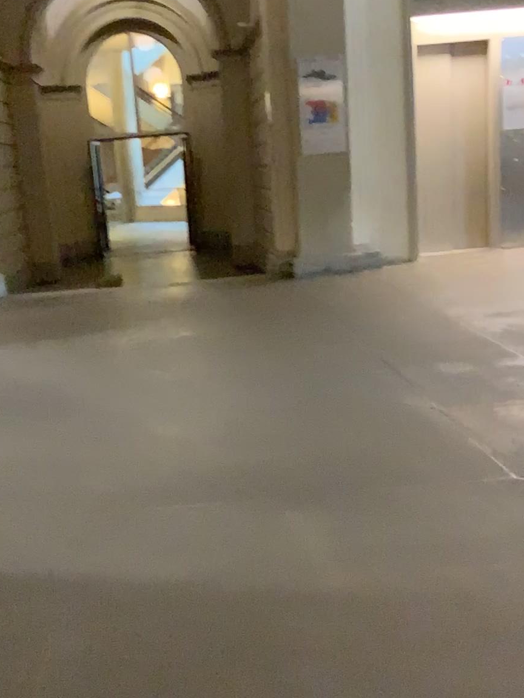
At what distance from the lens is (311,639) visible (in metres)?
2.47

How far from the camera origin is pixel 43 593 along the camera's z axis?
2825 millimetres

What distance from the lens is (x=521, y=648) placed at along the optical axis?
2.35 meters

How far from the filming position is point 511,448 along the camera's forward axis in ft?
12.7

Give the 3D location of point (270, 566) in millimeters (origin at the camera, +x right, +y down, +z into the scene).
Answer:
(27, 666, 2928)

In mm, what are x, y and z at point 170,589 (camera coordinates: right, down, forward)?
(-270, 713, 2821)

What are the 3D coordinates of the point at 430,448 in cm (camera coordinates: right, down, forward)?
(68, 40, 393)

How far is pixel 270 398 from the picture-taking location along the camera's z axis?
482cm

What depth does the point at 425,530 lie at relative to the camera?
3.12 meters

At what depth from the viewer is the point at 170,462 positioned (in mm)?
3966

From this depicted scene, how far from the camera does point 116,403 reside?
4910mm

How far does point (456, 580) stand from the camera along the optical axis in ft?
9.02
